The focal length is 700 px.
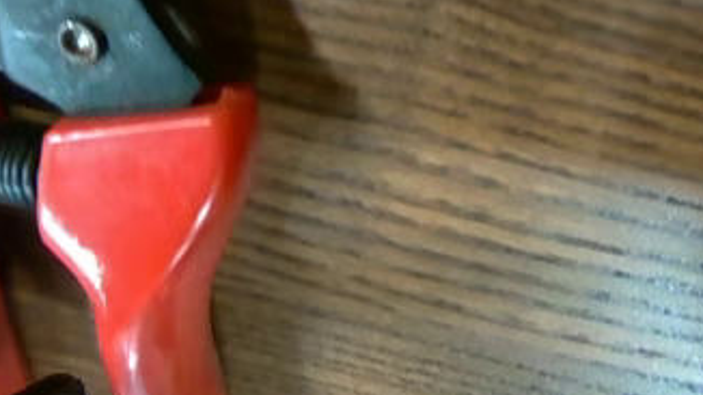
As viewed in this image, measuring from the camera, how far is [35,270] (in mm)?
110

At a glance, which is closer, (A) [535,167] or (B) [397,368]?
(A) [535,167]

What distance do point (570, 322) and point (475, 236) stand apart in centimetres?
1.9

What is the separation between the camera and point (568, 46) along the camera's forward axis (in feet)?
0.233

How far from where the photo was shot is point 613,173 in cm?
7.8

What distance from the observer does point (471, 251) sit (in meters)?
0.089

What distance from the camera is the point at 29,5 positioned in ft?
0.225

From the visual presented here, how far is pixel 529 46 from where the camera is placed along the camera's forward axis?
0.237 ft

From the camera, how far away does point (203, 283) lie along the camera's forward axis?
8.7 cm

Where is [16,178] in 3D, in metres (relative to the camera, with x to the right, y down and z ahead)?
(-0.036, -0.002, 0.080)

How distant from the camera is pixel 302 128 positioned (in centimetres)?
8.5

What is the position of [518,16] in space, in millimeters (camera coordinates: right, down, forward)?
(17, -19, 71)

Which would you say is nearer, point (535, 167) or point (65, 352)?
point (535, 167)

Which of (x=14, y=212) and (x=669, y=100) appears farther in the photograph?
(x=14, y=212)

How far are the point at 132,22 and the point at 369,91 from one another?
26mm

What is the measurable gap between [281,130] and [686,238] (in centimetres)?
5.1

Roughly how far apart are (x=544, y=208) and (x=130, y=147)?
1.85 inches
